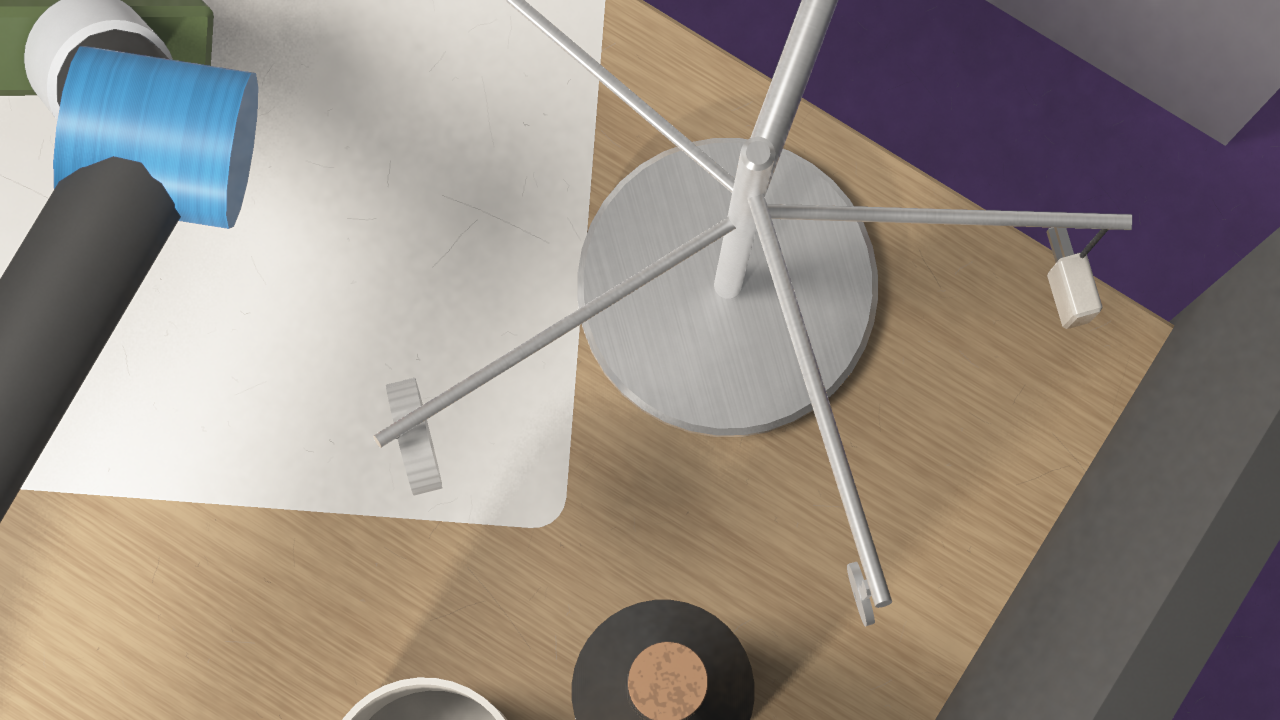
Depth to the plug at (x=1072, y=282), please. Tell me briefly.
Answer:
1.46 m.
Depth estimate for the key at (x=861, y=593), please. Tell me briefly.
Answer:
Close to 1.31 m.
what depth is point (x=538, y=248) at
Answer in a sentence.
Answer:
I'd say 1.61 m.
